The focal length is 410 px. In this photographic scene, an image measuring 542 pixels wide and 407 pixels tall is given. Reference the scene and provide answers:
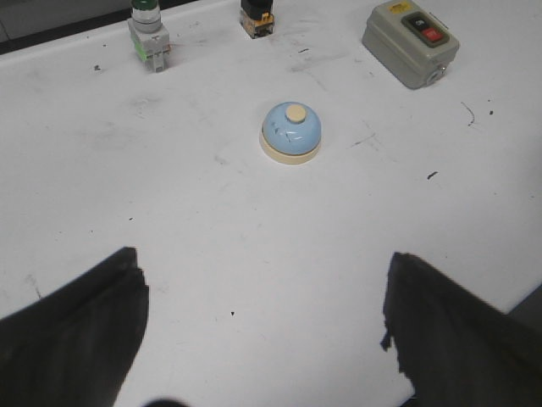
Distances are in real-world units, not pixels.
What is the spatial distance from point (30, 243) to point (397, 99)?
0.398 metres

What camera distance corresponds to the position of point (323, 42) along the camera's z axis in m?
0.516

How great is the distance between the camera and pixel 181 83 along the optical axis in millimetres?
453

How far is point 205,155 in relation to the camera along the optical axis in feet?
1.342

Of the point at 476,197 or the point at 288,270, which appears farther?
the point at 476,197

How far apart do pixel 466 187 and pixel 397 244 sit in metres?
0.108

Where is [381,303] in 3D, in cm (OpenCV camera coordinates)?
(9.3, 10.1, 35.2)

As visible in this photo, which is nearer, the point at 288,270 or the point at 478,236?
the point at 288,270

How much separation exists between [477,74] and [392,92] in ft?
0.408

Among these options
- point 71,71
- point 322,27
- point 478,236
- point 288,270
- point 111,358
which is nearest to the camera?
point 111,358

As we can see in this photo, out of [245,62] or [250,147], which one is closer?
[250,147]

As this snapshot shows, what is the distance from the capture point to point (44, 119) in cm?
40.6

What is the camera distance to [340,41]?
52.2 cm

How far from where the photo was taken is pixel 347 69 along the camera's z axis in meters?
0.496

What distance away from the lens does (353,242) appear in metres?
0.380

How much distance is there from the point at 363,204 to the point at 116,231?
8.96 inches

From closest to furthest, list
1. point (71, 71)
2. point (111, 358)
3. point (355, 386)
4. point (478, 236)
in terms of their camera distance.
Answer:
point (111, 358), point (355, 386), point (478, 236), point (71, 71)

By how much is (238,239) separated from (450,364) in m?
0.292

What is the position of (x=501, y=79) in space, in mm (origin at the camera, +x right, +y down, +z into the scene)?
(287, -131, 523)

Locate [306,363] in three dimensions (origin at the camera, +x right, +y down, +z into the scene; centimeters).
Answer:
(2.6, 13.7, 32.0)

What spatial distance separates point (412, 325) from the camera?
0.096 metres

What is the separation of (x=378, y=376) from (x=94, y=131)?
33.5cm

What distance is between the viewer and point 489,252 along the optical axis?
39.2 cm
